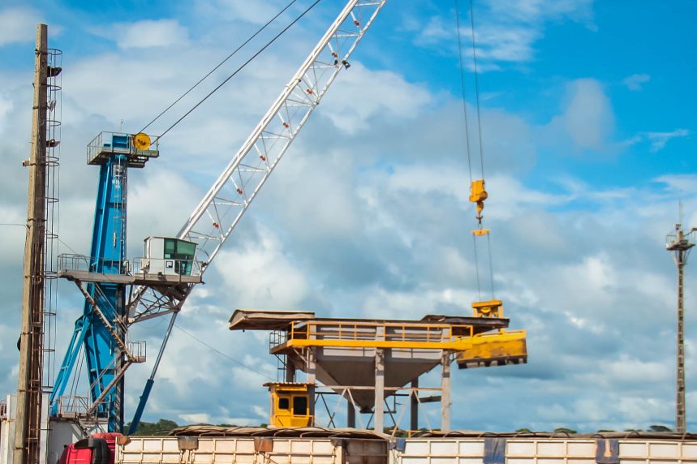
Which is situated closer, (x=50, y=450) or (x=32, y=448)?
(x=32, y=448)

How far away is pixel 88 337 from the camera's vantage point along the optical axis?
62.8 metres

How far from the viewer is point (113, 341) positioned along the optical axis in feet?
206

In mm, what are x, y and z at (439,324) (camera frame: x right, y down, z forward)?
(4322, 4384, 51232)

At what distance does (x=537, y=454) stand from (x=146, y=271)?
42506 millimetres

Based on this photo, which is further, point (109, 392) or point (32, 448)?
point (109, 392)

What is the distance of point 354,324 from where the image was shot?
168 feet

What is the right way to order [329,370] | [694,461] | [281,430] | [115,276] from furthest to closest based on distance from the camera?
1. [115,276]
2. [329,370]
3. [281,430]
4. [694,461]

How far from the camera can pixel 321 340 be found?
50.5m

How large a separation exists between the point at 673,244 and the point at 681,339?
206 inches

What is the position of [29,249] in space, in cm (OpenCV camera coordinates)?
(-801, 44, 2708)

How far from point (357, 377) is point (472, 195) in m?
10.8

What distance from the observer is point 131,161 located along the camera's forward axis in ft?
213

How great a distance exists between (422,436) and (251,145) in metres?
46.8

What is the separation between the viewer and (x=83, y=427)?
192ft

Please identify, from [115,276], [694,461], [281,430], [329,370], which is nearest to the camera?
[694,461]

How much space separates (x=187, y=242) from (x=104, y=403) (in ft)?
35.0

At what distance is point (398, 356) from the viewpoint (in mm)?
51687

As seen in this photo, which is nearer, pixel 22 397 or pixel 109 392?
pixel 22 397

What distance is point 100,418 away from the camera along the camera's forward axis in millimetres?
60477

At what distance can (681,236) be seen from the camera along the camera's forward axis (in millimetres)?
58862

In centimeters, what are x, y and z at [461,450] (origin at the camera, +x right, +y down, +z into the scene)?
(254, 492, 2411)

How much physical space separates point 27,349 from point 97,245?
37.8 m
